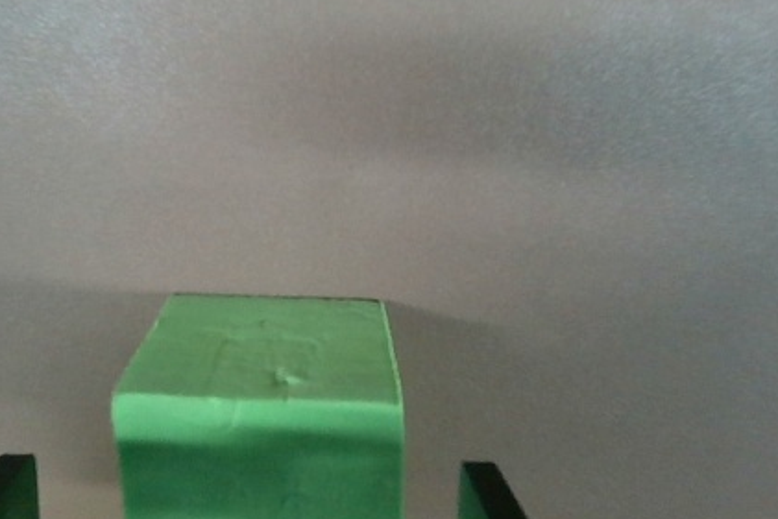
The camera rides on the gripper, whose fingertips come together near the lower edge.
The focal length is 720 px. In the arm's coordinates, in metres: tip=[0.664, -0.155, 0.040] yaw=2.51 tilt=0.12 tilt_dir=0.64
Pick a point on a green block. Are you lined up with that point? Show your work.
Green block: pixel (259, 516)
Going straight down, the gripper lands at: (249, 498)
Offset right in the picture: about 0.004 m
Offset up in the picture: about 0.004 m
Picture right, in the arm's axes = (cos(yaw), sin(yaw)) = (cos(2.51), sin(2.51)) = (-0.807, 0.590)
Picture up, in the arm's axes = (-sin(yaw), cos(yaw)) = (-0.590, -0.807)
Move = offset right * picture right + offset up * picture up = 0.004 * (-0.807, 0.590) + 0.004 * (-0.590, -0.807) = (-0.006, -0.001) m
Target = tip + move = (0.664, -0.155) + (-0.006, -0.001) = (0.658, -0.156) m
Length of the move = sqrt((-0.006)^2 + (-0.001)^2) = 0.006 m
Lined up (within 0.02 m)? 0.006 < 0.02, so yes
